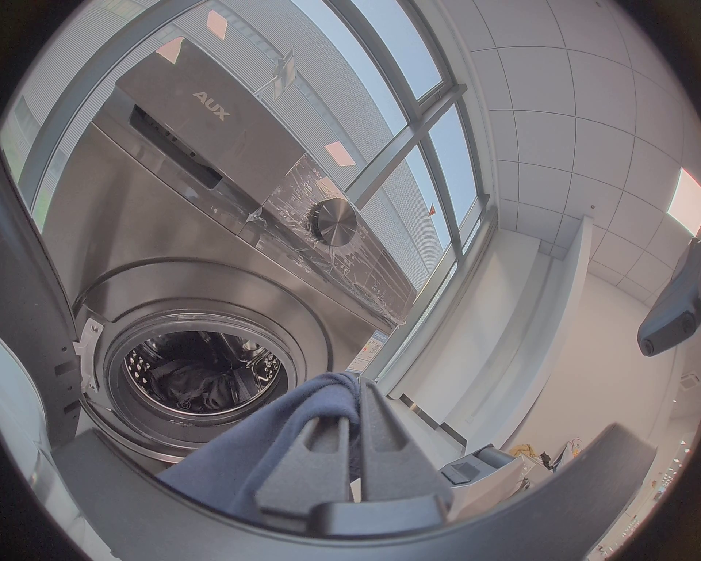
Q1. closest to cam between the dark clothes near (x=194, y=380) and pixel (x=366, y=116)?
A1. the dark clothes near (x=194, y=380)

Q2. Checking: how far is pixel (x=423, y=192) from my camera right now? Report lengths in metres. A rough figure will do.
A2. about 1.48m

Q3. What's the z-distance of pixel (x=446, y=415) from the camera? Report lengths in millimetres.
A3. about 1838mm

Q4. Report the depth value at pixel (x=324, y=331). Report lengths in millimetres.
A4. about 298mm

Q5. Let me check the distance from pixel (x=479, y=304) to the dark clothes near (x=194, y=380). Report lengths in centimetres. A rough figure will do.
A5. about 277cm

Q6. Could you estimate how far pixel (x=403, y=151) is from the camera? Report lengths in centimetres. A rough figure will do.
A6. about 103cm

